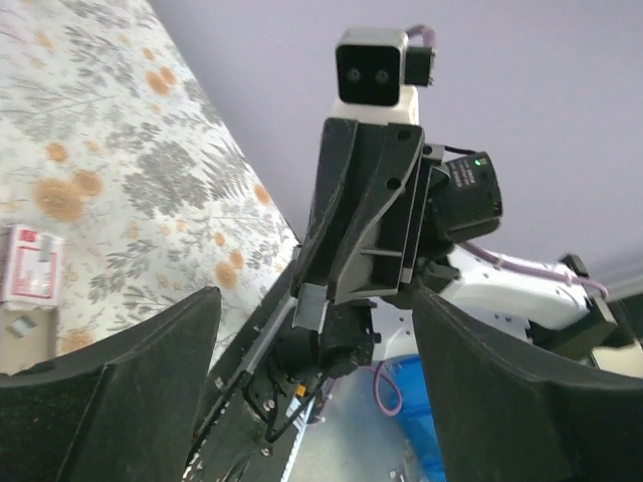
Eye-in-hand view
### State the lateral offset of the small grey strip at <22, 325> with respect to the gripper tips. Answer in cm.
left by 23.1cm

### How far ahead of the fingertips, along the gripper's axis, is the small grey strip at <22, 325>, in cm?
6.4cm

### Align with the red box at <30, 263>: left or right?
left

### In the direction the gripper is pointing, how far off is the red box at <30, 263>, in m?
0.109m

